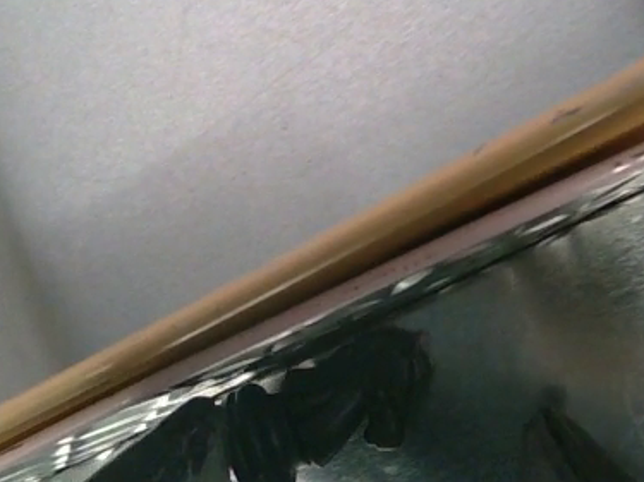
* **closer one (the spot at 471,14, the spot at 280,280):** the spot at 280,280
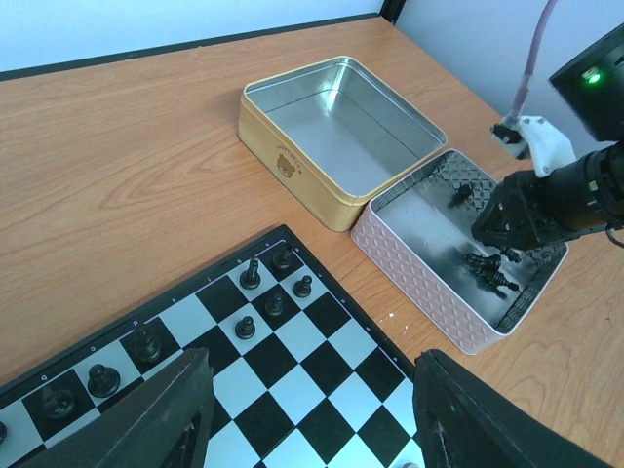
* **closer one (the spot at 583,240, the spot at 43,274):** the spot at 43,274
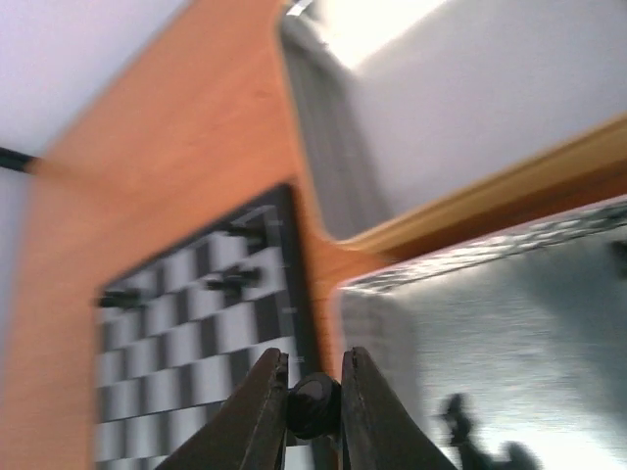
* **closer one (the spot at 247,355, the spot at 473,28):** the spot at 473,28
